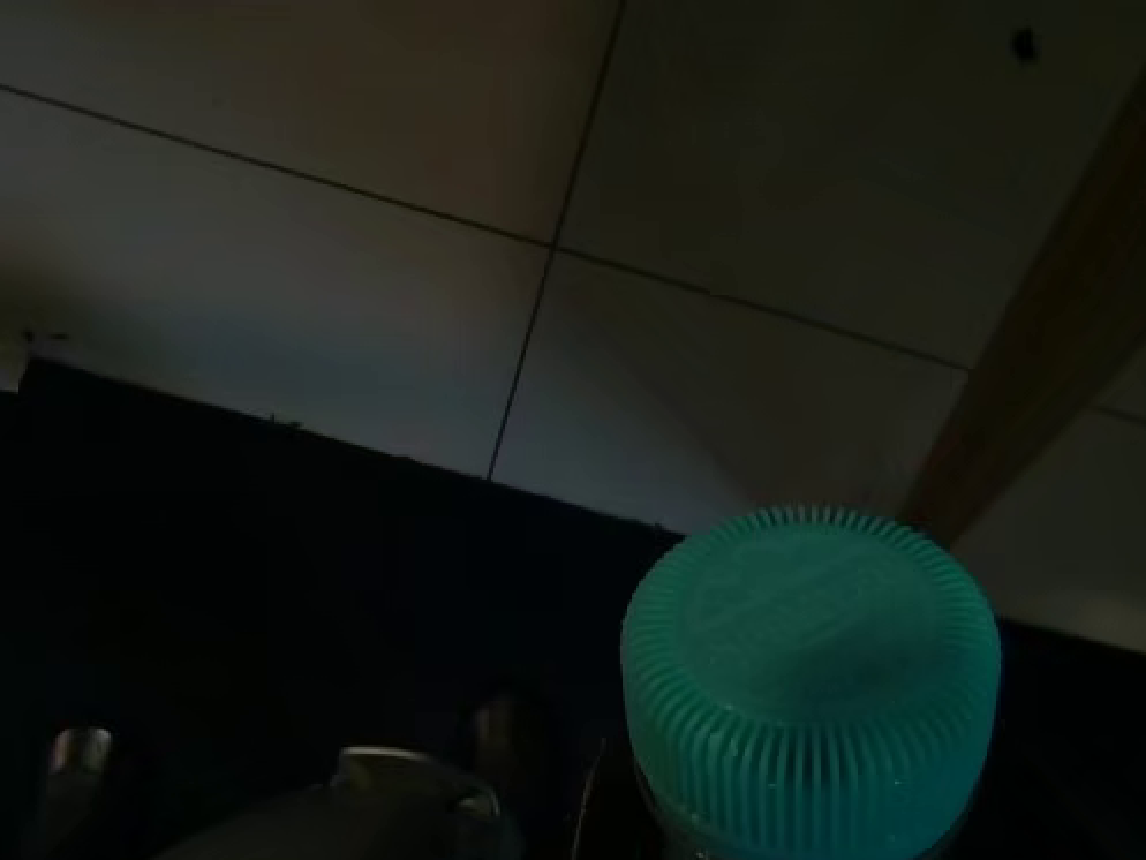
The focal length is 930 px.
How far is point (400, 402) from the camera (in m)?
0.624
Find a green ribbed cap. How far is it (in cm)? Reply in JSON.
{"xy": [815, 655], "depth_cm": 6.6}
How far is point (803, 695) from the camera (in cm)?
6.5
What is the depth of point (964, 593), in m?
0.073
